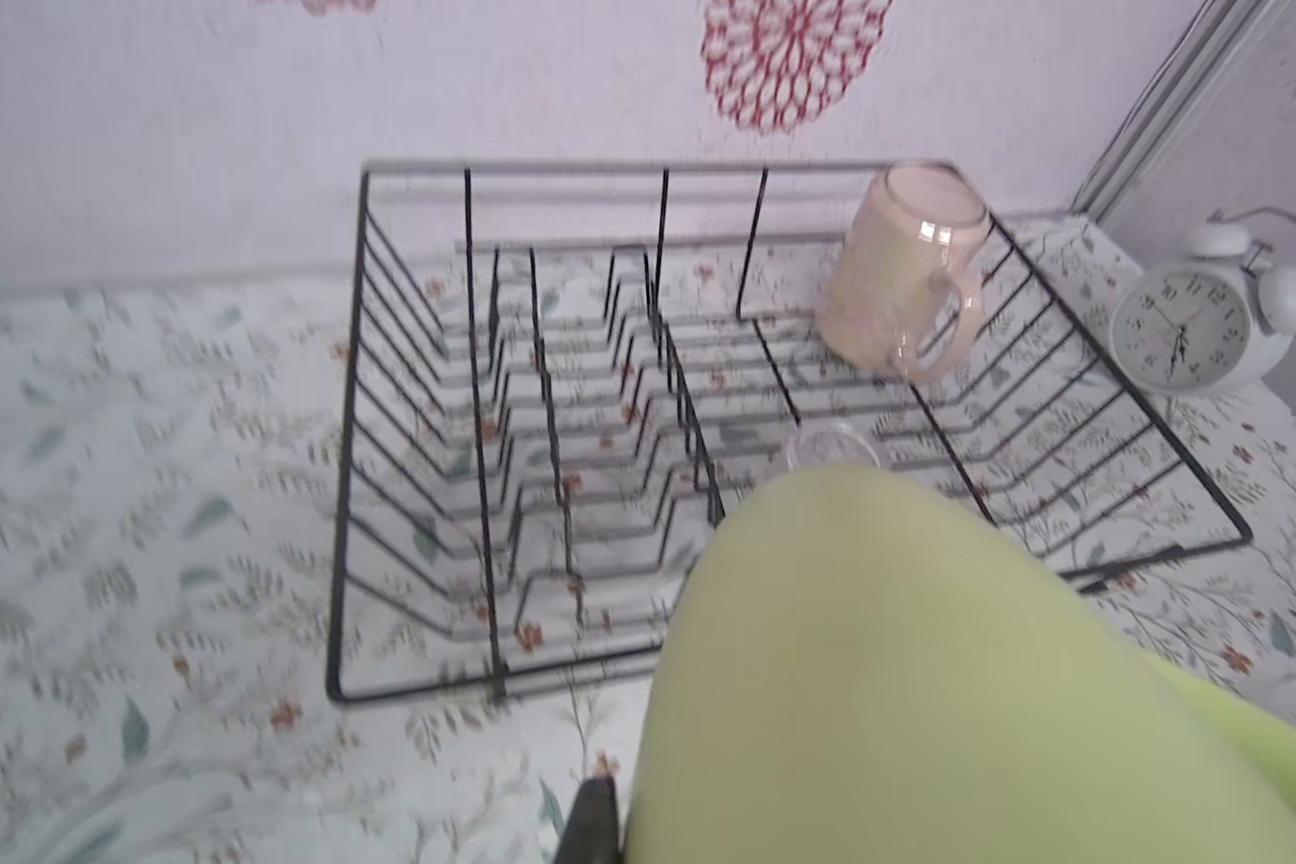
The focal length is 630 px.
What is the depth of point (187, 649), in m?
0.338
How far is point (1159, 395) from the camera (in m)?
0.544
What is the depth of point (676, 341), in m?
0.524
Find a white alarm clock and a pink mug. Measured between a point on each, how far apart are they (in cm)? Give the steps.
White alarm clock: pixel (1203, 328), depth ≈ 50.7 cm
Pink mug: pixel (922, 227), depth ≈ 41.3 cm
Gap across the image ≈ 27.2 cm
Depth gap = 50.7 - 41.3 = 9.4 cm
Distance = √(gap across the image² + depth gap²) = √(27.2² + 9.4²) = 28.8 cm
